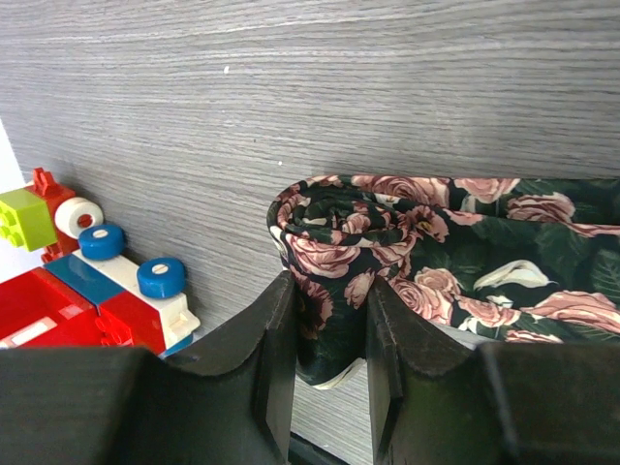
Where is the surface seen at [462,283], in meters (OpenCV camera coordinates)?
(0.051, 0.017, 0.135)

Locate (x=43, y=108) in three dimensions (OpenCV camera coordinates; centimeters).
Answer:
(-18.2, -8.5, 29.7)

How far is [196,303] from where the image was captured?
0.276m

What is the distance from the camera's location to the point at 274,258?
0.210 metres

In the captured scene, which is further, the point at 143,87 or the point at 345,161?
the point at 143,87

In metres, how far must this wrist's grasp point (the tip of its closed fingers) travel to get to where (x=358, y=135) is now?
0.056

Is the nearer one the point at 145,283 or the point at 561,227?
the point at 561,227

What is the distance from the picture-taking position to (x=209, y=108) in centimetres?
19.7

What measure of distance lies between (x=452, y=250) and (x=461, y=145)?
0.111 ft

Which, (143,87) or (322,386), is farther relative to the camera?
(143,87)

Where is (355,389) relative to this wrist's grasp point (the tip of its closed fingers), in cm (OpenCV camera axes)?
(1.6, 6.2, 6.4)

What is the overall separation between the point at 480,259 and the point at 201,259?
170 mm

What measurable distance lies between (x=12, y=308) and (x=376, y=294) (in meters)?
0.248

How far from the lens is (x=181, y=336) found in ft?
0.841

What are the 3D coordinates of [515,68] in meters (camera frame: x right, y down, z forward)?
(0.058, -0.046, 0.114)

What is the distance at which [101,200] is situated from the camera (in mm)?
300

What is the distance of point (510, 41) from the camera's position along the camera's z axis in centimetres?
11.3

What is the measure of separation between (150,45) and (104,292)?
146 mm

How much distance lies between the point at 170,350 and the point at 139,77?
0.524 feet

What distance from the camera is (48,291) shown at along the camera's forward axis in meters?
0.266

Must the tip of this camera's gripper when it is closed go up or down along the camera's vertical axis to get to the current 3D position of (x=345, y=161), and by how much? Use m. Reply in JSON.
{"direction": "up", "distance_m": 0.046}

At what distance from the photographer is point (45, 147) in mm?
321

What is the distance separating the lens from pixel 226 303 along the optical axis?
254 millimetres

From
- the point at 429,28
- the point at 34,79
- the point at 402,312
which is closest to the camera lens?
the point at 402,312

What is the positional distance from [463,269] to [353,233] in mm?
41

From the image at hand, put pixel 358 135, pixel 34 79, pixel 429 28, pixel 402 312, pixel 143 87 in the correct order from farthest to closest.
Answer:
pixel 34 79 > pixel 143 87 > pixel 358 135 > pixel 429 28 > pixel 402 312

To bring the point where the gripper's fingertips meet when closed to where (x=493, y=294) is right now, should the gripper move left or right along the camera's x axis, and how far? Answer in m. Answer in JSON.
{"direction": "right", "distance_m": 0.051}
